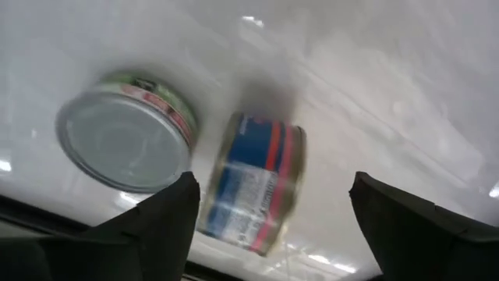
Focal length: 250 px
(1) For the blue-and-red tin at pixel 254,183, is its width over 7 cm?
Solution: No.
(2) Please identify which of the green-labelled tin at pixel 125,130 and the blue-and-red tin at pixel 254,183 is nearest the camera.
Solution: The blue-and-red tin.
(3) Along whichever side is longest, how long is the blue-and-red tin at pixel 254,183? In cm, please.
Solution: 6.4 cm.
